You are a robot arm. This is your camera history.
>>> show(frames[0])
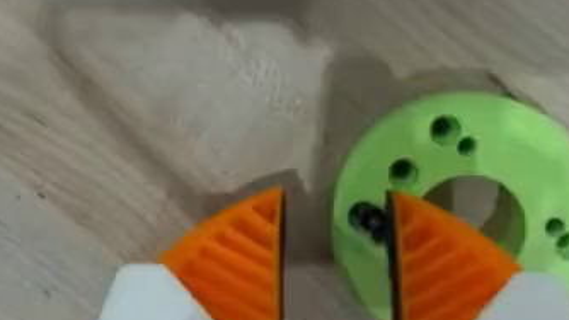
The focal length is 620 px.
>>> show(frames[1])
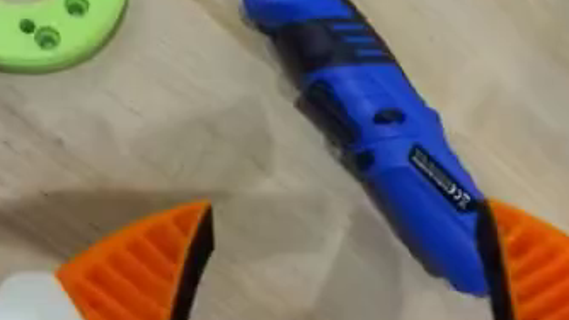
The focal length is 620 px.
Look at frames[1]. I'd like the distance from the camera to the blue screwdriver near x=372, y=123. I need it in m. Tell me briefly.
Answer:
0.306 meters from the camera.
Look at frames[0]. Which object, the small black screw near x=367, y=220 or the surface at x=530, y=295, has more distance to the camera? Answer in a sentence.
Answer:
My answer is the small black screw near x=367, y=220.
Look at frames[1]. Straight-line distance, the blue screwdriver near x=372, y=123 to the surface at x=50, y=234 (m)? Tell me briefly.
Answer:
~0.158 meters
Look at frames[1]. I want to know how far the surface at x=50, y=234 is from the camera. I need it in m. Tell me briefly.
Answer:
Maybe 0.286 meters.
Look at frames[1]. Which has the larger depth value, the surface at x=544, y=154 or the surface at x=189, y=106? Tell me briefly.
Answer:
The surface at x=544, y=154, I'd say.
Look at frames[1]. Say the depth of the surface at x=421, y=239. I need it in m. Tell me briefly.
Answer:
About 0.320 meters.
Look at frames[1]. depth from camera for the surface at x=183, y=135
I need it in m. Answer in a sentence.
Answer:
It's roughly 0.309 meters from the lens.
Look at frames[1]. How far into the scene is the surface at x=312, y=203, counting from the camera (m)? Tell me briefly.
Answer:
0.331 meters or so.
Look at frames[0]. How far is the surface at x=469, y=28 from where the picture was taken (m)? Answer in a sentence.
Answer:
The depth is 0.207 meters.
